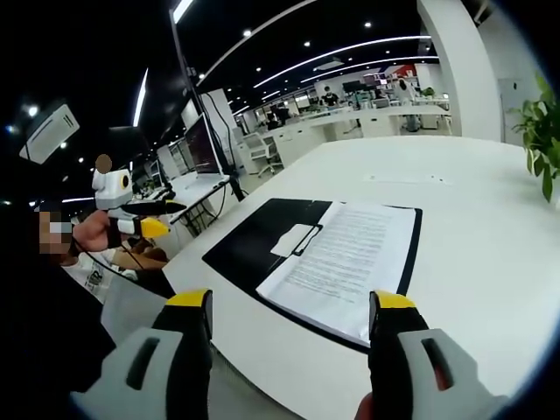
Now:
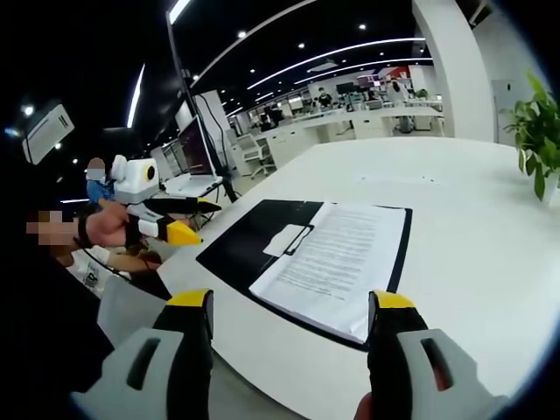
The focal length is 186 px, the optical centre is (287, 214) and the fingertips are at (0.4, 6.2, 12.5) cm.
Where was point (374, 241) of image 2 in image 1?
[383, 242]
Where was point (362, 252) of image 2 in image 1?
[372, 253]
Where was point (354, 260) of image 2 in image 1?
[364, 261]
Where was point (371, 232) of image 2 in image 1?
[381, 232]
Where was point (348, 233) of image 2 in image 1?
[357, 233]
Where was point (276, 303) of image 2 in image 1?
[283, 305]
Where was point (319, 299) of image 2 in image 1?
[328, 302]
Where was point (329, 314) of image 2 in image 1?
[337, 317]
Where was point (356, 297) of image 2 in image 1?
[366, 300]
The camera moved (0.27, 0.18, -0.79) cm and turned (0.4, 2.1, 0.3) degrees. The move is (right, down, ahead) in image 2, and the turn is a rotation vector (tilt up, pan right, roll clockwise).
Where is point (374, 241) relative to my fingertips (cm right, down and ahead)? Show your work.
Match in image 1: (383, 242)
Lens distortion: small
With the camera's turn undone = (383, 242) rotated by (-0.4, -2.1, -0.3) degrees = (375, 242)
Shift in x = 375 − 374 = 1 px, too small to triangulate
Depth ≈ 31.3 cm
Right of the camera ≈ 16.0 cm
Down from the camera ≈ 5.0 cm
From the fingertips = (right, down, depth) − fingertips = (16.0, 5.0, 31.3) − (0.4, 6.2, 12.5) = (15.6, -1.2, 18.8) cm
Between the fingers? no
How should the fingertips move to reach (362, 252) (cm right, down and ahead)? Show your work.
Match in image 1: (372, 253)
Lens distortion: small
With the camera's turn undone = (372, 253) rotated by (-0.4, -2.1, -0.3) degrees = (364, 253)
Shift in x = 364 − 362 = 2 px, too small to triangulate
Depth ≈ 30.3 cm
Right of the camera ≈ 13.3 cm
Down from the camera ≈ 6.7 cm
From the fingertips = (right, down, depth) − fingertips = (13.3, 6.7, 30.3) − (0.4, 6.2, 12.5) = (12.9, 0.5, 17.8) cm
Between the fingers? no
